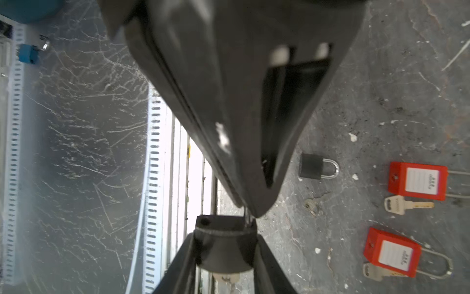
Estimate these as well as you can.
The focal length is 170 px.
Q1. Locate a small key with one point.
A1. (311,206)

Q2. Locate a small black padlock and estimate the distance from the camera (millimeters).
A2. (223,226), 84 millimetres

